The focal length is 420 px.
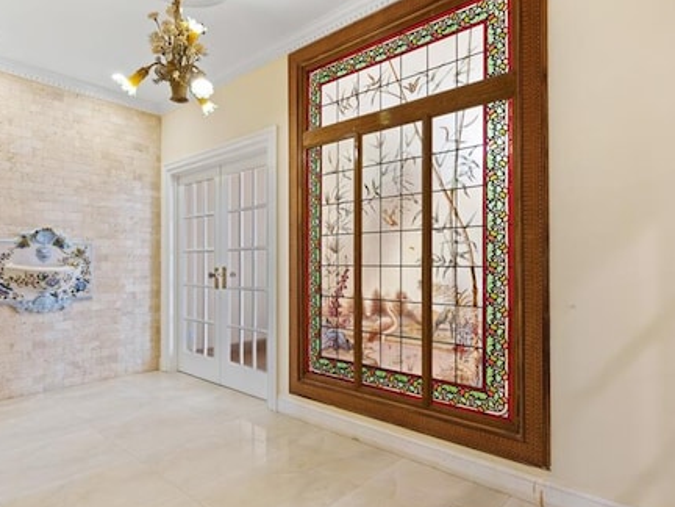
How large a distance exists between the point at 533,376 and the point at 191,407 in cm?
279

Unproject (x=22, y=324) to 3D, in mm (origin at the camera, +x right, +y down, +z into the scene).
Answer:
(-2928, 662, 3915)

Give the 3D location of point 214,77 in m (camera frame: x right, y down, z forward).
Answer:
(-1.20, -1.71, 4.12)

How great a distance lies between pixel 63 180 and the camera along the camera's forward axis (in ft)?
13.7

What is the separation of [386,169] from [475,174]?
660 millimetres

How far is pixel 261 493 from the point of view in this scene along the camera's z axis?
7.46 feet

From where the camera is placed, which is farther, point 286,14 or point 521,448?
point 286,14

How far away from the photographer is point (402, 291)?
2846 millimetres

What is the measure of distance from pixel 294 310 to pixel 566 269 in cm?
204

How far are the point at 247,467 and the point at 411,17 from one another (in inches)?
119

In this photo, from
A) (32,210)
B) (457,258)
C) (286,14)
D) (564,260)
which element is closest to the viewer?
(564,260)

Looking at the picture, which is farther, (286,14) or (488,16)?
(286,14)

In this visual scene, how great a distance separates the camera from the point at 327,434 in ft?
10.1

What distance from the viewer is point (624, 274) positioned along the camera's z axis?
201 cm

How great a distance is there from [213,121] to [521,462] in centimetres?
387

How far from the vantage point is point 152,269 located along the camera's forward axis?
4881 mm

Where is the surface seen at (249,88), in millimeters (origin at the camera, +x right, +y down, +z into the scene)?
(-814, -1516, 3886)

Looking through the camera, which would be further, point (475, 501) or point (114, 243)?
point (114, 243)

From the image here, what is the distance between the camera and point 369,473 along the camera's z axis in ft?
8.24

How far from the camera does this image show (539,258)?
2211 millimetres

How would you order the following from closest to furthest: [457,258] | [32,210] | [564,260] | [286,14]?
[564,260] < [457,258] < [286,14] < [32,210]

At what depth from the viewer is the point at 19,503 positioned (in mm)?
2173

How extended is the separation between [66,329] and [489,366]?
13.1 feet
